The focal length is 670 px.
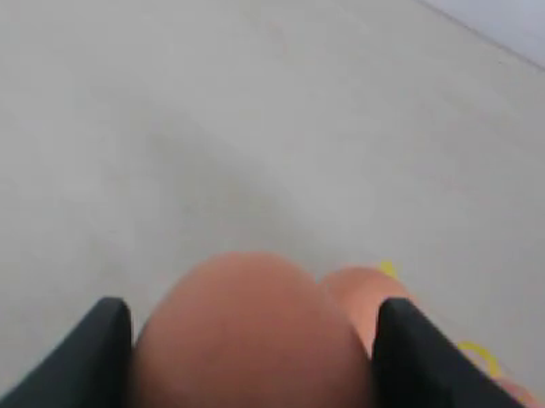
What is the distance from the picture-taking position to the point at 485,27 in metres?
0.40

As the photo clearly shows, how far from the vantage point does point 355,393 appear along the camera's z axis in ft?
0.33

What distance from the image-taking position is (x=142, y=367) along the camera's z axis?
0.10 meters

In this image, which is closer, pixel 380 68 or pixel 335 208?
pixel 335 208

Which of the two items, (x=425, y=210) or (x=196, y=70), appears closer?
(x=425, y=210)

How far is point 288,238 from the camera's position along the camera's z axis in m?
0.30

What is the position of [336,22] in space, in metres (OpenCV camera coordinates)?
(0.039, -0.110, 0.403)

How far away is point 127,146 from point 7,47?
0.11 meters

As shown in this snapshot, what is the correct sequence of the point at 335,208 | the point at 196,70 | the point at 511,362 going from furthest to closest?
the point at 196,70
the point at 335,208
the point at 511,362

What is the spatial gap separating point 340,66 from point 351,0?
0.209 ft

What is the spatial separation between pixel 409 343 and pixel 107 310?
4.8 centimetres

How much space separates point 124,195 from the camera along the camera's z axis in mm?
315

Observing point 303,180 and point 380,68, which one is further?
point 380,68

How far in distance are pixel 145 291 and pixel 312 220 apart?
0.268 feet

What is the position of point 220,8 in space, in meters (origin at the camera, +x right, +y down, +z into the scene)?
(-0.032, -0.120, 0.406)

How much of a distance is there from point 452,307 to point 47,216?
0.599ft

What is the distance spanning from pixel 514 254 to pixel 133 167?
181mm

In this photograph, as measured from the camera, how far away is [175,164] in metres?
0.33

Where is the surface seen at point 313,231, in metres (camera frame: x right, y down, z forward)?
(0.019, 0.012, 0.306)

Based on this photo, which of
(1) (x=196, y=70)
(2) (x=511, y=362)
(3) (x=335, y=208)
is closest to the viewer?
(2) (x=511, y=362)

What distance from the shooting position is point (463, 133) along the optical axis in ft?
1.14

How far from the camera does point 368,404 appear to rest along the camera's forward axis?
0.337ft

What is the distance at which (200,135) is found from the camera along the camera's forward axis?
0.34m
